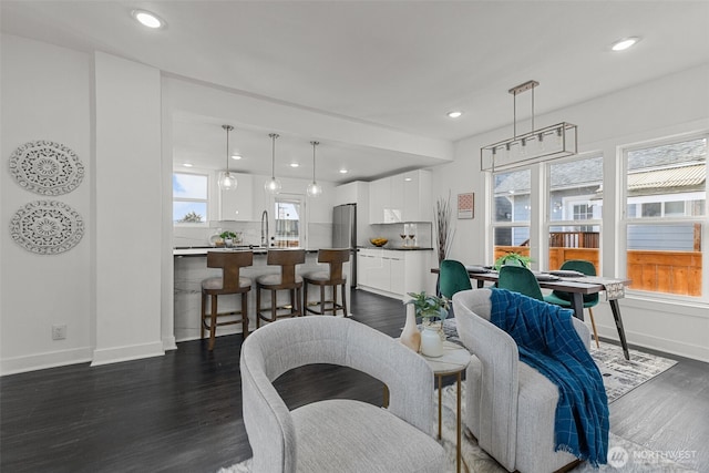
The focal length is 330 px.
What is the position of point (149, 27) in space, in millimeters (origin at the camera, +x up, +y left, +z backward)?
(1533, 1504, -2434)

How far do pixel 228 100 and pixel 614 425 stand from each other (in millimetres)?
4127

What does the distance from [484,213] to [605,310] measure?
1.94 m

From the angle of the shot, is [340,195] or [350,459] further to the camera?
[340,195]

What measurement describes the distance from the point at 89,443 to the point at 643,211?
4958mm

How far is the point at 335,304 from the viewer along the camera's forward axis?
4152 millimetres

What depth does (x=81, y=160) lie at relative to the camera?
9.40 ft

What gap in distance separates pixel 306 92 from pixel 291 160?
95.6 inches

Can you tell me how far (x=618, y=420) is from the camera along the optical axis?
2.04 meters

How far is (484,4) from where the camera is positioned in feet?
7.16

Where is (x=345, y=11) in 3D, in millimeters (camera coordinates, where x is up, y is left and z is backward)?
(1530, 64, -2262)

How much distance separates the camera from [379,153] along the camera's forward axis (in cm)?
491

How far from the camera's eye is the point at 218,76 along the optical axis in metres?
3.16

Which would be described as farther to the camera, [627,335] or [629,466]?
[627,335]

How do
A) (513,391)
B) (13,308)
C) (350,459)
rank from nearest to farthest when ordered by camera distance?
(350,459) → (513,391) → (13,308)

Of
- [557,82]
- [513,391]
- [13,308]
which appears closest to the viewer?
[513,391]

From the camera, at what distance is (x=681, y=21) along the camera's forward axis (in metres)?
2.37

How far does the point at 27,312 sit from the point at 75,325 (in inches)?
13.3

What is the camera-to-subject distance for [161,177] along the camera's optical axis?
3.11m

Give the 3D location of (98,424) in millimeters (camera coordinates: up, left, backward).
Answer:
(-1106, 1507, -1953)

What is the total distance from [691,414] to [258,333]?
107 inches

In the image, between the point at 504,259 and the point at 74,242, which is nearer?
the point at 74,242

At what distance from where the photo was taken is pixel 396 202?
20.9 ft
